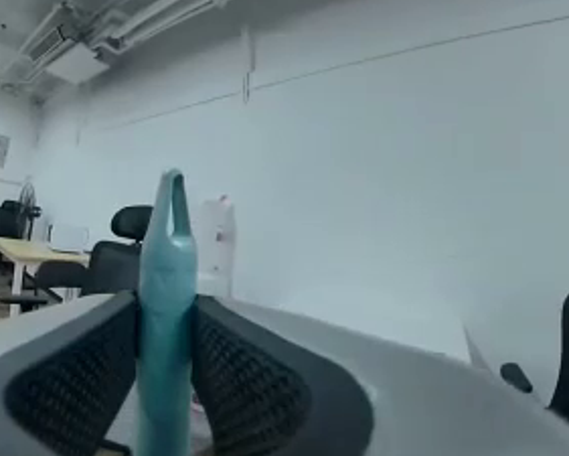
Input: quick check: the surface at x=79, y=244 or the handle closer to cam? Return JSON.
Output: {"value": "handle"}
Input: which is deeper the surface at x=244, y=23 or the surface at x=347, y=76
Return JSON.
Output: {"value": "surface at x=244, y=23"}
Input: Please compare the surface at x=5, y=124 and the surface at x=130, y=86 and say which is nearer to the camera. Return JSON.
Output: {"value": "surface at x=130, y=86"}
